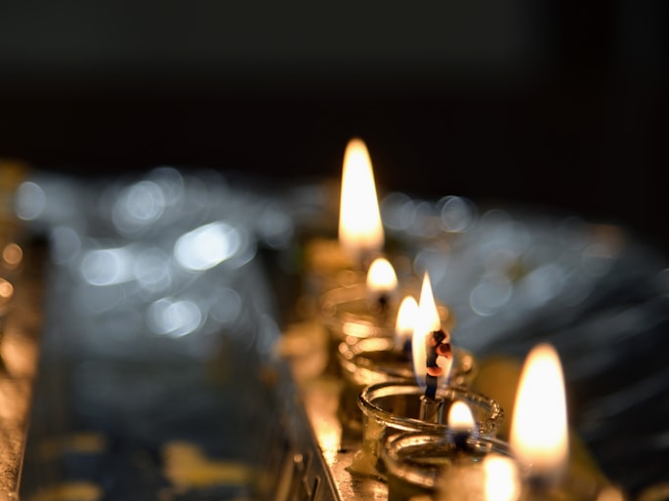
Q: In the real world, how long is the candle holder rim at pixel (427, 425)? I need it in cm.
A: 2.4 centimeters
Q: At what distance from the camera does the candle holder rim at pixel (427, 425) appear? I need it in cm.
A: 28.1 centimeters
